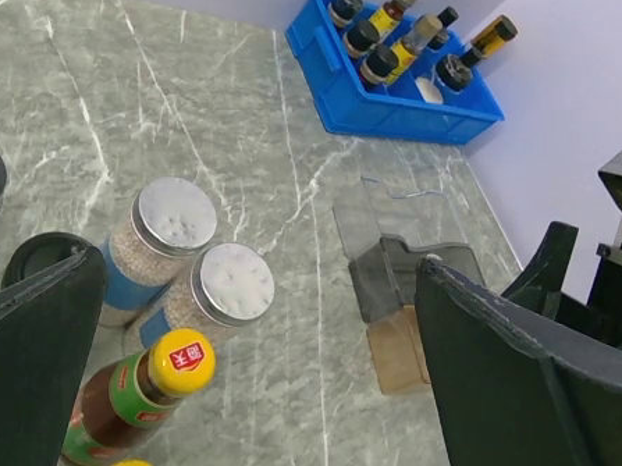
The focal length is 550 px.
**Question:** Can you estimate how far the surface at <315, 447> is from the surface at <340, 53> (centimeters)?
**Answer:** 48.3 cm

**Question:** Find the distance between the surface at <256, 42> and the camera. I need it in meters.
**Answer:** 0.759 m

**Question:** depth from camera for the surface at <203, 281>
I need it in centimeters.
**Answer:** 34.8 cm

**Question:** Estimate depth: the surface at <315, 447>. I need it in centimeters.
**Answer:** 51.5 cm

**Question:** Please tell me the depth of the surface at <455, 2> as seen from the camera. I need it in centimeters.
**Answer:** 90.3 cm

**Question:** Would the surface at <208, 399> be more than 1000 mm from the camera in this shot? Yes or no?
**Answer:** No

